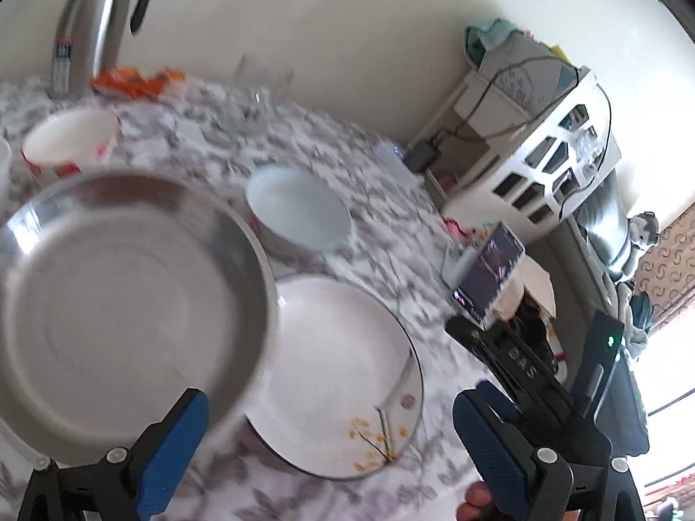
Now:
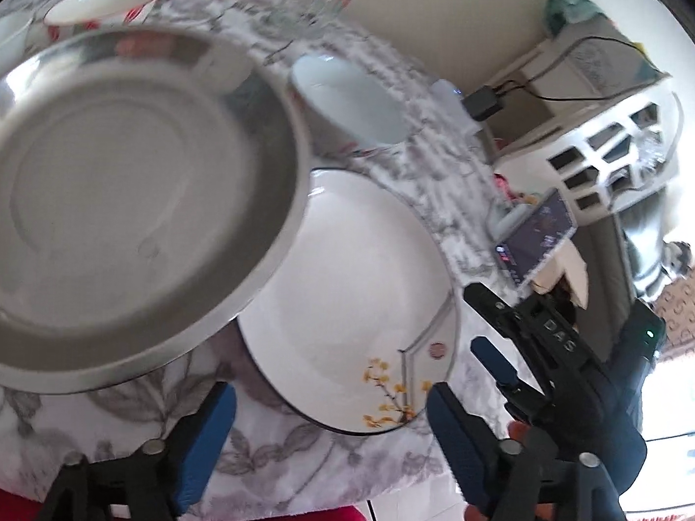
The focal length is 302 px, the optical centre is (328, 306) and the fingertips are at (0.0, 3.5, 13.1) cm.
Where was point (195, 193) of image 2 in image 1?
[194, 322]
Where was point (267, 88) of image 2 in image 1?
[230, 221]
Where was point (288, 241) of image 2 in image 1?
[270, 349]
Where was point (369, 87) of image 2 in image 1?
[312, 188]
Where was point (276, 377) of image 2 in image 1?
[280, 447]
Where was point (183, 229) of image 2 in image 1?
[191, 351]
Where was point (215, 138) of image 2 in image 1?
[199, 273]
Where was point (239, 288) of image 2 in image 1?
[243, 392]
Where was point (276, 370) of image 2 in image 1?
[279, 442]
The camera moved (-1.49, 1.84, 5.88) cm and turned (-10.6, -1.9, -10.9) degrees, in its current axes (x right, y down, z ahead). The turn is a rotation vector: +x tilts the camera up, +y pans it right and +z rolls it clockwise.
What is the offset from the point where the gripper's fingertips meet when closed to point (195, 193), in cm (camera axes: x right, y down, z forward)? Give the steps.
Match in image 1: (194, 322)
Lens distortion: too large to triangulate
Depth ~ 14.8 cm
Right of the camera ~ -7.4 cm
Down from the camera ~ -6.3 cm
Offset = (right, down, depth) - fingertips = (-7.4, -6.3, 14.8) - (0.0, 3.5, 13.1) = (-7.4, -9.8, 1.7) cm
Would the fingertips close on that exact spot? no
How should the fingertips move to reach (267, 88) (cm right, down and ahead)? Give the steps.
Match in image 1: (230, 221)
Lens distortion: too large to triangulate
Depth ~ 15.0 cm
Right of the camera ~ -3.8 cm
Down from the camera ~ -13.7 cm
Offset = (right, down, depth) - fingertips = (-3.8, -13.7, 15.0) - (0.0, 3.5, 13.1) = (-3.8, -17.2, 1.9) cm
Would the fingertips close on that exact spot? no
